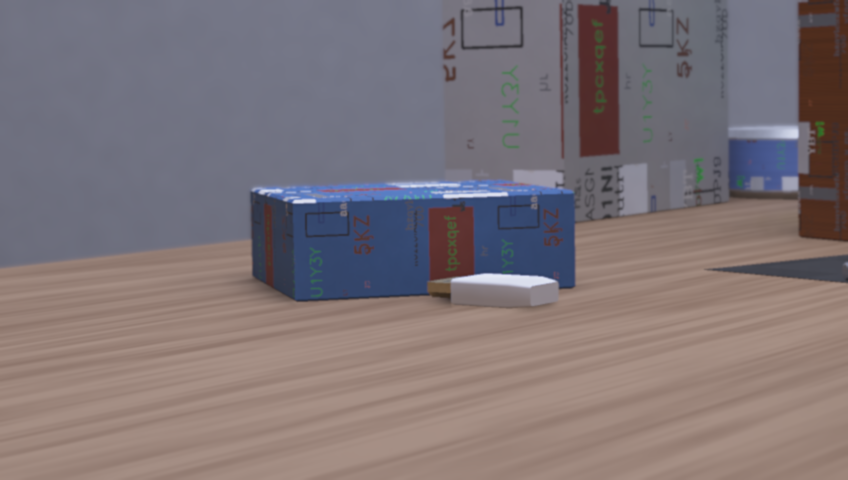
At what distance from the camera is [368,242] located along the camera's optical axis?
51.4 cm

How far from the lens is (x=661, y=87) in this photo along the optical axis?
2.754 ft

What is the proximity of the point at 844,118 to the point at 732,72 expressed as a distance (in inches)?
101.98

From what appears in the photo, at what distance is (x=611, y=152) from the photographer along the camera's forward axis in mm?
805

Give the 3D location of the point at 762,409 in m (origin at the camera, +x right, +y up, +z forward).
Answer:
(0.061, -0.031, 0.329)

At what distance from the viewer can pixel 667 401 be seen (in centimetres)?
34.0

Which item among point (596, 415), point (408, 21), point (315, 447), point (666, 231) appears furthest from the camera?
point (408, 21)

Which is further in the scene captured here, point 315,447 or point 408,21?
point 408,21

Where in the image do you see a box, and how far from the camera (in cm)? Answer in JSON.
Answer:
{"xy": [407, 236], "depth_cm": 51.7}

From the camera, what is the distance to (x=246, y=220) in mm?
3175

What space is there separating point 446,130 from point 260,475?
1.753 feet

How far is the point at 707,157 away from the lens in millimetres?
878

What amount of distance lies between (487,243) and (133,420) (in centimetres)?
20.7

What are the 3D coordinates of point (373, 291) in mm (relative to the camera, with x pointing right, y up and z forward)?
(-14, -15, 515)

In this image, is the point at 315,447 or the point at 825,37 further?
the point at 825,37

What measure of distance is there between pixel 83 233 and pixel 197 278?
103.40 inches

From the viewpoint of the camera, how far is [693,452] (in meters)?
0.29

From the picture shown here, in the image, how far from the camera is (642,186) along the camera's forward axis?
32.60 inches
